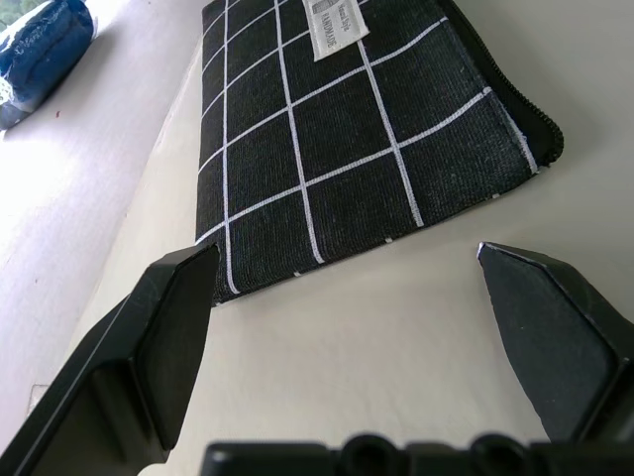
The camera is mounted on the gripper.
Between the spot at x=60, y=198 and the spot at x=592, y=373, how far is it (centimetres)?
~32.8 centimeters
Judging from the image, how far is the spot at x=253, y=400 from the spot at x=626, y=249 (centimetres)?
About 10.9 centimeters apart.
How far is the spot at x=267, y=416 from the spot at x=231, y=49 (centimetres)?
That's roughly 18.6 centimeters.
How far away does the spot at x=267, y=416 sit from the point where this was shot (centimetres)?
Estimated at 12.0 centimeters.
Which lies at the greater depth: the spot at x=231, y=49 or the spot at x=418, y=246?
The spot at x=231, y=49, I'd say.
